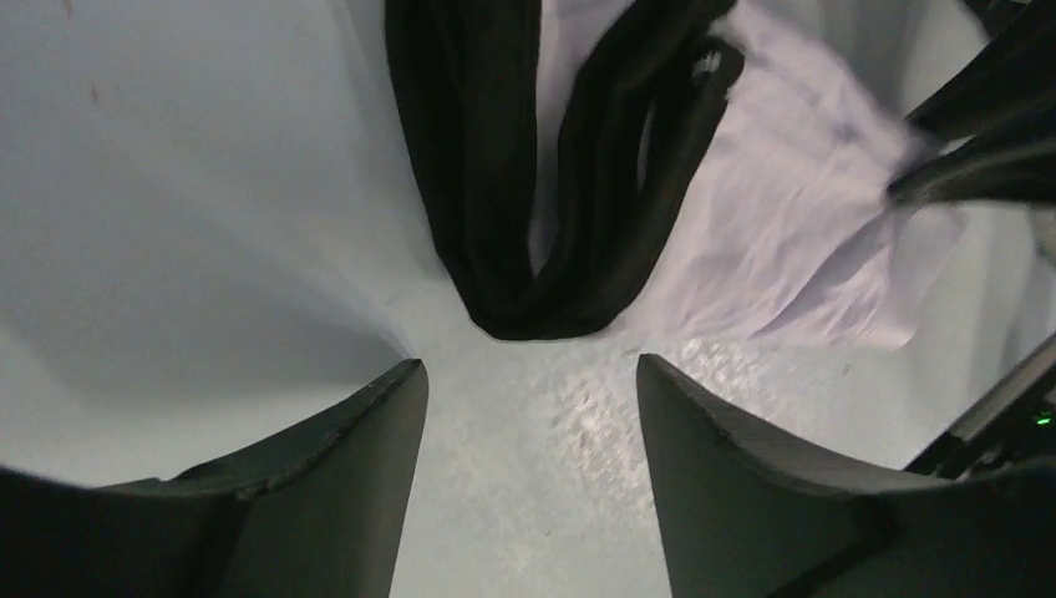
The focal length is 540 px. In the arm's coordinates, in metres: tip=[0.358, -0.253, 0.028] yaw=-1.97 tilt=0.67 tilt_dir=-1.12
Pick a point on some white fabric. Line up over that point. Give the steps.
White fabric: at (801, 267)
Where the gripper would land: (501, 344)
Gap right in the picture ≈ 0.100 m
Gap up in the picture ≈ 0.016 m
Picture right, in the arm's axes = (cos(yaw), sin(yaw)) = (cos(-1.97), sin(-1.97)) = (-0.389, -0.921)
Picture up, in the arm's axes = (-sin(yaw), cos(yaw)) = (0.921, -0.389)
Move = gap right * picture right + gap up * picture up = 0.100 * (-0.389, -0.921) + 0.016 * (0.921, -0.389) = (-0.024, -0.098) m
Target = tip + move = (0.358, -0.253) + (-0.024, -0.098) = (0.334, -0.351) m
Length of the move = sqrt((-0.024)^2 + (-0.098)^2) = 0.101 m
Lined up before the move (within 0.02 m)? 0.101 >= 0.02, so no
